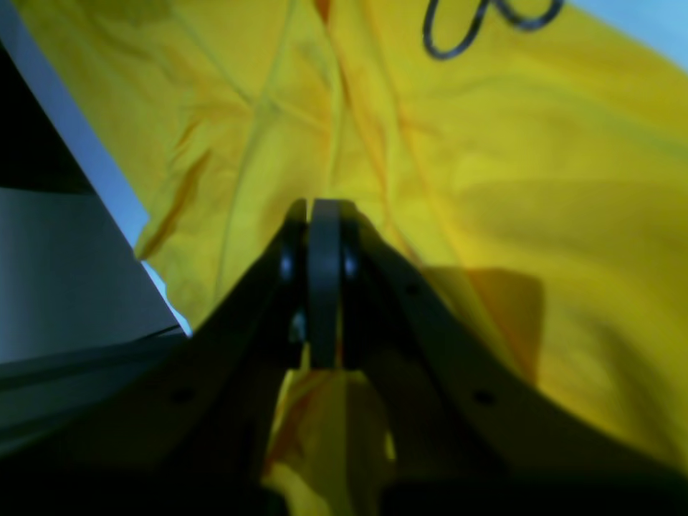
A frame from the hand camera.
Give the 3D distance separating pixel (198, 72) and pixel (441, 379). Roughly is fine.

approximately 19 centimetres

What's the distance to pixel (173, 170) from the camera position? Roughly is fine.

approximately 20 centimetres

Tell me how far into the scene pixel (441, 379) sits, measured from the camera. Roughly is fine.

approximately 6 centimetres

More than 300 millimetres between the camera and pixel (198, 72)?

no

